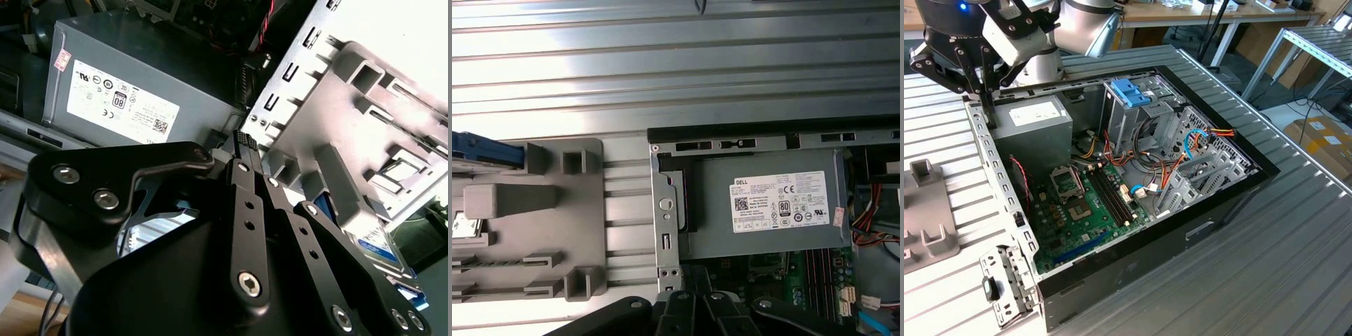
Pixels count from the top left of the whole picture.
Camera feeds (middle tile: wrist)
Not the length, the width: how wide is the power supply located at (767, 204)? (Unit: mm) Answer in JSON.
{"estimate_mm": 79}
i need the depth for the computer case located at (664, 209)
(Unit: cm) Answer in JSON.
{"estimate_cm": 20}
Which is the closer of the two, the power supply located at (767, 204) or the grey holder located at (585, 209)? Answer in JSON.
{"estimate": "power supply"}
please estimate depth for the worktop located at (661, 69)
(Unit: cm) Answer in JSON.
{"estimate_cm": 38}
